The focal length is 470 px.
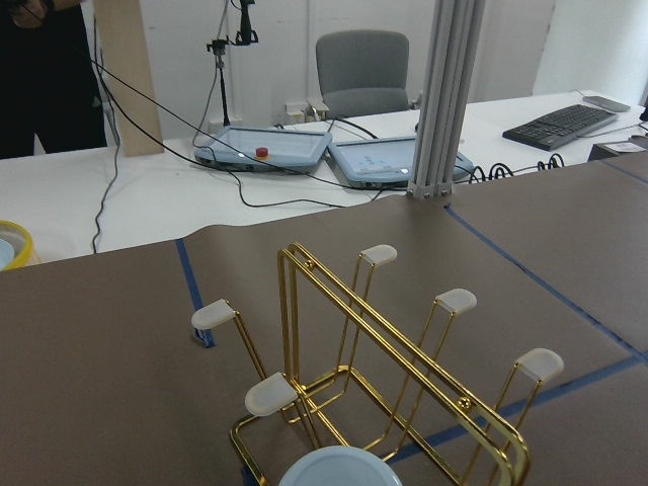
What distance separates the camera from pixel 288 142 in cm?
113.1

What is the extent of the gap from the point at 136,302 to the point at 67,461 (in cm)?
21.7

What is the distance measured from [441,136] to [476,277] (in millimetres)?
261

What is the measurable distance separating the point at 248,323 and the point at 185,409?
0.424 feet

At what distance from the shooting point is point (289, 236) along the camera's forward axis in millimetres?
711

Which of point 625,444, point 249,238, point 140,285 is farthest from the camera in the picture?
point 249,238

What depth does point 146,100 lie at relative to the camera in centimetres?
110.4

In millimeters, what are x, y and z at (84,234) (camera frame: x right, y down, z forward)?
(-436, -19, 856)

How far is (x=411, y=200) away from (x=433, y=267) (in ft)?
0.684

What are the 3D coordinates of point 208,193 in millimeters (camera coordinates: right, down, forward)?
(-243, -107, 988)

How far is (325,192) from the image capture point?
0.980 meters

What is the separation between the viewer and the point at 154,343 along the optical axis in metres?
0.512

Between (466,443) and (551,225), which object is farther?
(551,225)

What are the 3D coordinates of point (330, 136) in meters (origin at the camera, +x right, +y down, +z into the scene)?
(0.016, -0.263, 1.138)

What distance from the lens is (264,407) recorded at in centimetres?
29.6

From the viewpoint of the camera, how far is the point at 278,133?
1.193 m

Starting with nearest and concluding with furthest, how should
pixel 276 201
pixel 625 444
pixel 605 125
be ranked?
pixel 625 444 < pixel 276 201 < pixel 605 125

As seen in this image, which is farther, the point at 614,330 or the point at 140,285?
the point at 140,285

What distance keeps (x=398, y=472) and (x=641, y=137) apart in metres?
1.128

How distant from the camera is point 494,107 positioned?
1445 mm

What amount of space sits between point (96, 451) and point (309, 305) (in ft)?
0.864

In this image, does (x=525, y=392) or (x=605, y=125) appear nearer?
(x=525, y=392)

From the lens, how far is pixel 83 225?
88.5cm
